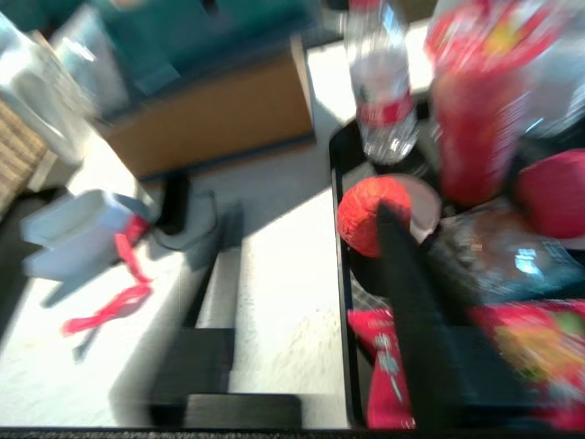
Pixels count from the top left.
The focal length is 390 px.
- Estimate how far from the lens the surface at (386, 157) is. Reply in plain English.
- About 50.7 cm.
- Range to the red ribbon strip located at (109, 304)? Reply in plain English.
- I'd estimate 51.1 cm.
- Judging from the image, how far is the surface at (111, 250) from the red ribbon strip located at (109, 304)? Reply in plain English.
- Roughly 10.0 cm in a straight line.
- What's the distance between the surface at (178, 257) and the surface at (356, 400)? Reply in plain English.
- The distance is about 29.8 cm.
